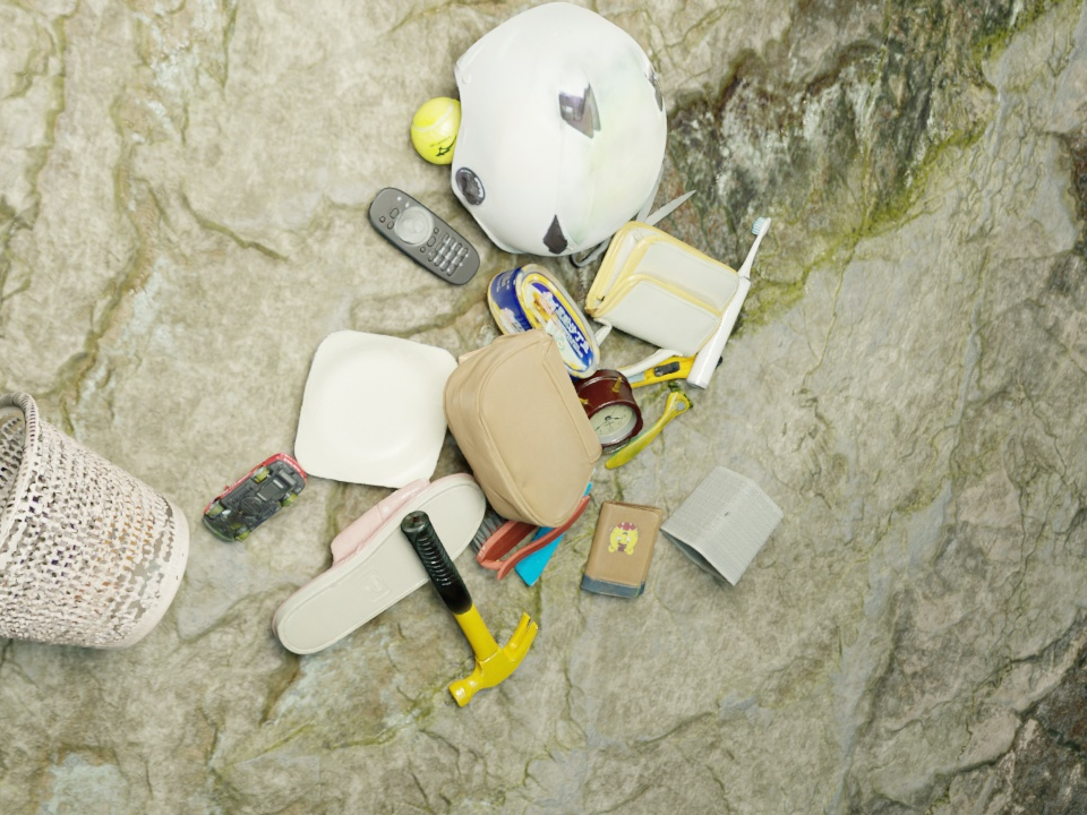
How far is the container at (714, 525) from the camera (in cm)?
129.9
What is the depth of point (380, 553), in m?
1.111
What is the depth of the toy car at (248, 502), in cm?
107.5
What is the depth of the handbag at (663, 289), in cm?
118.9
